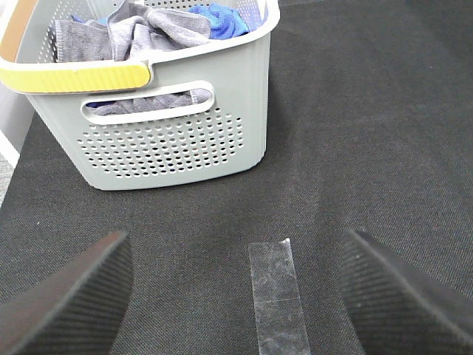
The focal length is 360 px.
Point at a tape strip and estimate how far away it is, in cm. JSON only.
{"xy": [277, 295], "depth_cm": 35.0}
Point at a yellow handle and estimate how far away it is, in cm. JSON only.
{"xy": [74, 74], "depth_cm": 29.9}
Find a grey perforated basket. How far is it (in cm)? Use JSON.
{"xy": [169, 141], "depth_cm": 37.9}
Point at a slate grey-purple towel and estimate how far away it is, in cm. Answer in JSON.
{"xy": [141, 33], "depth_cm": 47.0}
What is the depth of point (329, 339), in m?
0.323
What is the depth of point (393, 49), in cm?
58.6
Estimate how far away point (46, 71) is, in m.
0.297
